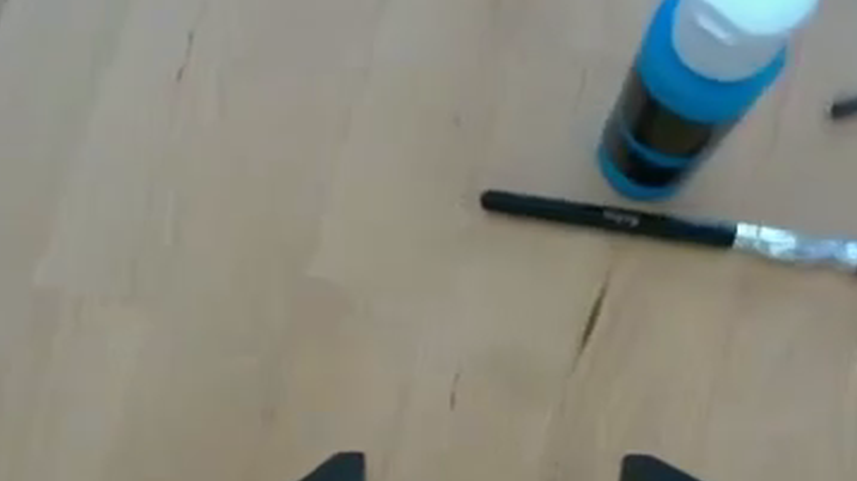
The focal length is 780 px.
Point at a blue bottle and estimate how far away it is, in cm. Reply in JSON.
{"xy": [728, 17], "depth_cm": 16.4}
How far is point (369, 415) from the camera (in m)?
0.257
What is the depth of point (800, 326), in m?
0.252
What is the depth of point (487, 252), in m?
0.262
